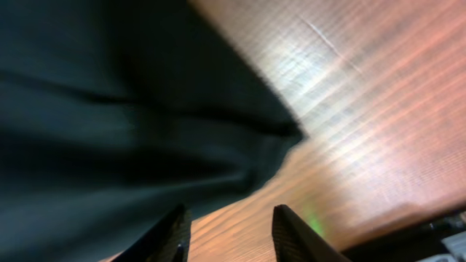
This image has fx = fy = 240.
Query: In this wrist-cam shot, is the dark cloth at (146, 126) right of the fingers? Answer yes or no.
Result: no
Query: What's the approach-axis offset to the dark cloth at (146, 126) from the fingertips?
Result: about 2.7 centimeters
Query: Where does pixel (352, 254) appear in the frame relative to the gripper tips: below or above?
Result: below
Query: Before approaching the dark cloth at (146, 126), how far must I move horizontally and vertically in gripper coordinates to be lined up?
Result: 3.9 centimeters to the left, 2.8 centimeters up
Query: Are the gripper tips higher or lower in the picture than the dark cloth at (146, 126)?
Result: lower
